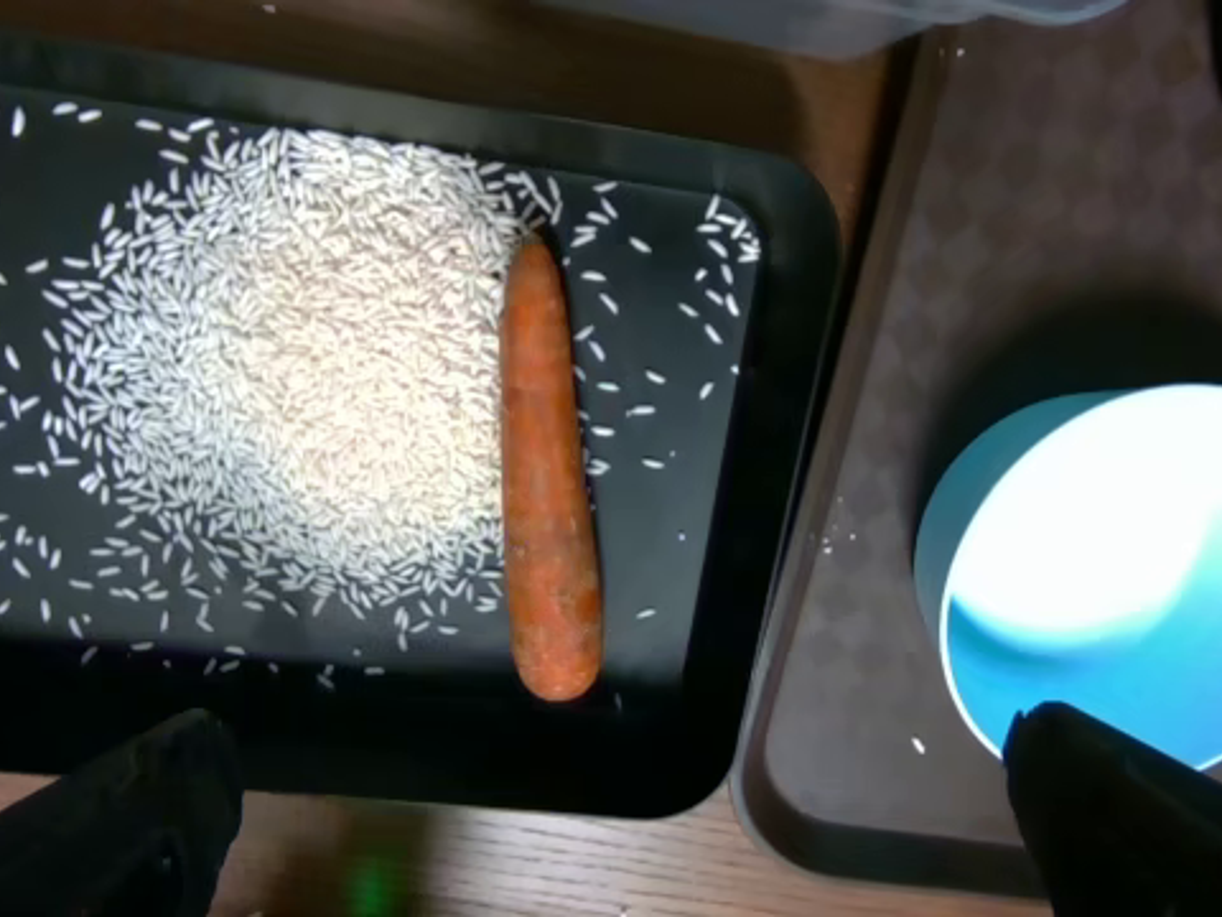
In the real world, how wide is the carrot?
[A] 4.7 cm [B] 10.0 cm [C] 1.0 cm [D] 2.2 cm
[D] 2.2 cm
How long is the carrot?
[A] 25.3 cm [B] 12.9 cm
[B] 12.9 cm
